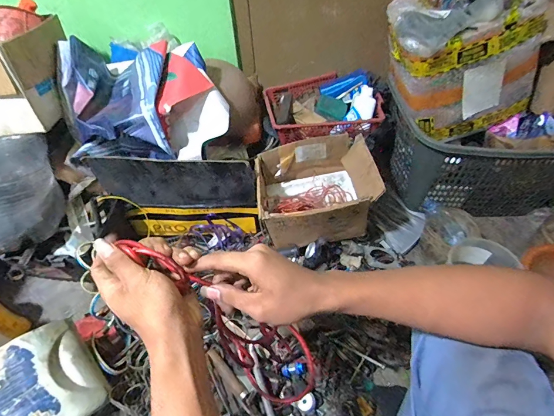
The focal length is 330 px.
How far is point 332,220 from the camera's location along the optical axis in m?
0.863

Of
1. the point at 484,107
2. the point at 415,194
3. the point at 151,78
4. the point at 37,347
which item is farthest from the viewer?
the point at 415,194

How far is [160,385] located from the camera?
0.304 metres

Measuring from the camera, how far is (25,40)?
2.353ft

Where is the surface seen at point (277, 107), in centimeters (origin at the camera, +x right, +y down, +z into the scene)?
(0.4, -31.7, 103.9)

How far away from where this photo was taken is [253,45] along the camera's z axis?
102.1cm

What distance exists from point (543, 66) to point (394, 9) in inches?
17.88

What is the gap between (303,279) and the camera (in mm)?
348

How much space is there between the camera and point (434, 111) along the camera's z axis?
33.93 inches

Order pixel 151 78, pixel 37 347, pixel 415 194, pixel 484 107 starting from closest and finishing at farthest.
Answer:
pixel 37 347 → pixel 151 78 → pixel 484 107 → pixel 415 194

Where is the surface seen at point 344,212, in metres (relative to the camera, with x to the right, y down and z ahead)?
(0.176, 0.012, 0.845)

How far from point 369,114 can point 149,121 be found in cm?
59.3

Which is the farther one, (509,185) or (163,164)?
(509,185)

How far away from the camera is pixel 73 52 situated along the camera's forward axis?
2.515ft

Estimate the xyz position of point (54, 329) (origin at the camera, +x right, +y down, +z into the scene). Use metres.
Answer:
(-0.436, 0.240, 0.679)

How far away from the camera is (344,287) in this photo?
13.88 inches

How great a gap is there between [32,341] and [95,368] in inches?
4.99

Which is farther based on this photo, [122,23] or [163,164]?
[122,23]

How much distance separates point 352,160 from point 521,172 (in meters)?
0.479

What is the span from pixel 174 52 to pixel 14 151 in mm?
423

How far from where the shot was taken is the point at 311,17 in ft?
3.281

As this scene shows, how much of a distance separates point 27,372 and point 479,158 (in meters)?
1.090

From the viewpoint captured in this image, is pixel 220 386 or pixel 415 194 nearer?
pixel 220 386
